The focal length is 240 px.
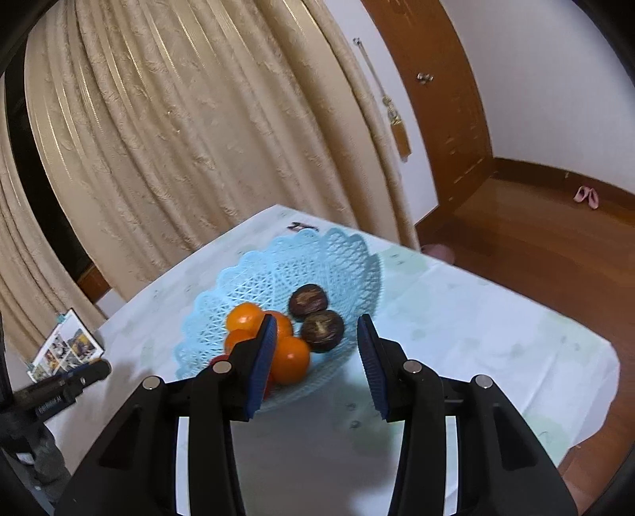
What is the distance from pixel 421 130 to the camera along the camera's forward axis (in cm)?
118.7

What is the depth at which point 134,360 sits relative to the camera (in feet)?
1.051

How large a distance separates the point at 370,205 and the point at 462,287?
81.0 centimetres

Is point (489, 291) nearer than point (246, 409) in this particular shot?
No

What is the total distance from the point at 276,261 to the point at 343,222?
0.712 metres

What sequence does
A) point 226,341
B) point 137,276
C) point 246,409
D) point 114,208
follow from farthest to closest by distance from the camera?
1. point 137,276
2. point 114,208
3. point 226,341
4. point 246,409

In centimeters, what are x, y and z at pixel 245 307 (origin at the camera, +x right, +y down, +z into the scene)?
(-7.3, 5.0, 24.8)

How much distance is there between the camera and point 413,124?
114.3cm

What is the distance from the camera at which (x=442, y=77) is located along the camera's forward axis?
1.142 meters

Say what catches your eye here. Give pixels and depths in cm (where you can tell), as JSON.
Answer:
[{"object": "basket", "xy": [302, 258], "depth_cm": 29.1}, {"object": "red fruit", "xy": [216, 360]}]

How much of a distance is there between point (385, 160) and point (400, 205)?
0.710 ft

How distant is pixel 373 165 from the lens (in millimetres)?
900

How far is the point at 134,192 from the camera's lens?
25.16 inches

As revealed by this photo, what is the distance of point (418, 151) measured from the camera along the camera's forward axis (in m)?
1.214

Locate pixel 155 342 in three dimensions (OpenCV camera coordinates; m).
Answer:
(-0.274, 0.143, 0.339)

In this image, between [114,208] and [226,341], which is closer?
[226,341]

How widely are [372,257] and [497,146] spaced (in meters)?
2.361

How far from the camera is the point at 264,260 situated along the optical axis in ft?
0.994
